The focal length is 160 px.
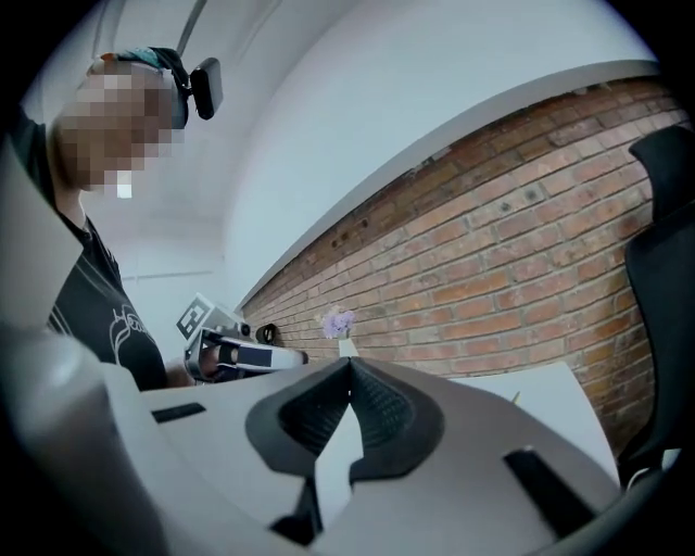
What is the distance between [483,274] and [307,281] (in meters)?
0.850

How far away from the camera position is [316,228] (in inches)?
27.31

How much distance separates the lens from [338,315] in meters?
0.586

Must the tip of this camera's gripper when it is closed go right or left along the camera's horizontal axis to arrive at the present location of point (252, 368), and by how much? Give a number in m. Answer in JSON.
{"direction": "left", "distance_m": 0.095}

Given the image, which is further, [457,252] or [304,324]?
[304,324]

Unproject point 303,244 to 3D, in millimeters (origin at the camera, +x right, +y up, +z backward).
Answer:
(-245, 167, -816)

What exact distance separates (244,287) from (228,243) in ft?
3.523

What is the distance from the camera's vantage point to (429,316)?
505 millimetres

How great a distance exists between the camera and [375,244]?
62.9cm

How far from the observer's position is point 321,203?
1.985 ft

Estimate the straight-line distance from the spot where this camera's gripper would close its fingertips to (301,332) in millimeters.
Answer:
1062

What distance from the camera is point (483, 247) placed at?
15.11 inches

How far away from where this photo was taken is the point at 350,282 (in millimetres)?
732

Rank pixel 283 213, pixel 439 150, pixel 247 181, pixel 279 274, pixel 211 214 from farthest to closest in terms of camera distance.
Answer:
pixel 211 214, pixel 247 181, pixel 279 274, pixel 283 213, pixel 439 150

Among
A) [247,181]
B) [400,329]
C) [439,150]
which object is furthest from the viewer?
[247,181]

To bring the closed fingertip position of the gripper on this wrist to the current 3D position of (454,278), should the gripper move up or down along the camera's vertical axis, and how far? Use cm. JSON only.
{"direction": "up", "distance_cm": 4.9}

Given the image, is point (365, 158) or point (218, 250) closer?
point (365, 158)

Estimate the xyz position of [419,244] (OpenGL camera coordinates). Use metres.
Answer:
(0.227, 0.108, -0.514)

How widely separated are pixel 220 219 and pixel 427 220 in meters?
3.556

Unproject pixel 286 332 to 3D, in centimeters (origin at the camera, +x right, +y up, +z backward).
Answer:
(-51.8, -44.3, -122.2)

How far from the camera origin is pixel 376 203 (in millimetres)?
608

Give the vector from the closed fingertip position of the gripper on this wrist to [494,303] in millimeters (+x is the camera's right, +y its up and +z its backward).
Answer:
(410, -20, -264)

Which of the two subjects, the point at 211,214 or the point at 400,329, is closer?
the point at 400,329

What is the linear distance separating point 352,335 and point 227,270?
8.121ft

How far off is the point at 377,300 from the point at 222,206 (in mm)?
3128

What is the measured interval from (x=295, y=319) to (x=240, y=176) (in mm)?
1844

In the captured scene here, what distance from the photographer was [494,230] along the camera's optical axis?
0.360m
